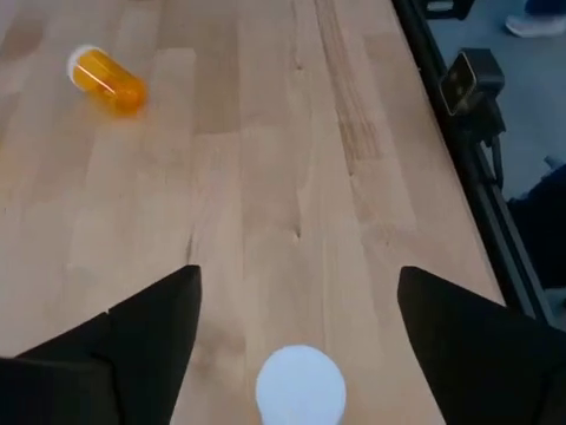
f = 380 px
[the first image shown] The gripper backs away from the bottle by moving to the right.
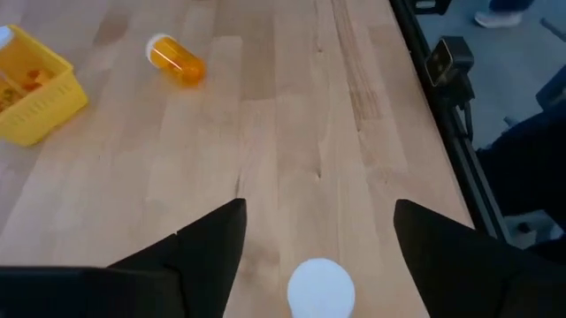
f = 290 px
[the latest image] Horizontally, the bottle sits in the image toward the left.
